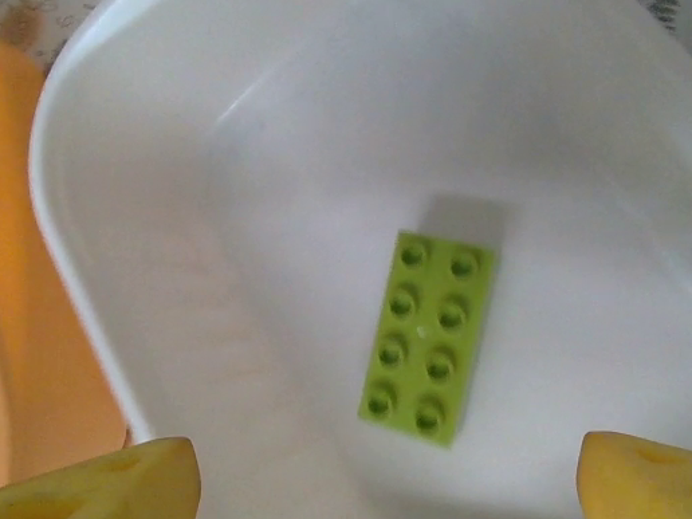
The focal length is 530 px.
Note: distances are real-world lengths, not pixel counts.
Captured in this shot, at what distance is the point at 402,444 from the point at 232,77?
6.04 inches

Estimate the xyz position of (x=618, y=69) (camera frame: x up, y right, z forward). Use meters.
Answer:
(0.047, 0.068, 0.125)

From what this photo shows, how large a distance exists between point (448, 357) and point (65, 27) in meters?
0.249

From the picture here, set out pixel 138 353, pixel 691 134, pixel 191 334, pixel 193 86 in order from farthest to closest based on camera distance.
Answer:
pixel 193 86 → pixel 191 334 → pixel 138 353 → pixel 691 134

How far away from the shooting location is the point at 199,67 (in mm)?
198

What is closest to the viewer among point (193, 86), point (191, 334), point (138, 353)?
point (138, 353)

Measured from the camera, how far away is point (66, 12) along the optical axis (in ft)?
0.881

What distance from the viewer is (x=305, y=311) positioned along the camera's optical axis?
20.1 centimetres

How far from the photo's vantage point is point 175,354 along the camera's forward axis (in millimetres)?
170

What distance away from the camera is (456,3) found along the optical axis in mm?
184

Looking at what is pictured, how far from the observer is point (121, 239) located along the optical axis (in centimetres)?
18.3

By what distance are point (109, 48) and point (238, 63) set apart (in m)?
0.047

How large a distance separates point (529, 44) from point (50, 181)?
0.161 metres

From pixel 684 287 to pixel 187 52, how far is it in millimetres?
184

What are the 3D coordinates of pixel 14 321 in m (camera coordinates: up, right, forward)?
(-0.021, -0.113, 0.185)

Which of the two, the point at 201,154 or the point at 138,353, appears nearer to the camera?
the point at 138,353

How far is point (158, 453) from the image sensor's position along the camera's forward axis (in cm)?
8.4

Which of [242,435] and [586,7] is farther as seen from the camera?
[242,435]

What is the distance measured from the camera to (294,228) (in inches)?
8.11

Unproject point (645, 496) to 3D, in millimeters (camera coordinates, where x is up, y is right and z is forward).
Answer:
(-33, 41, 68)

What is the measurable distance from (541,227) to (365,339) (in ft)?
0.240

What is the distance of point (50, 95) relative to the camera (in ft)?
0.568

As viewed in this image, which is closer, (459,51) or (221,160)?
(459,51)
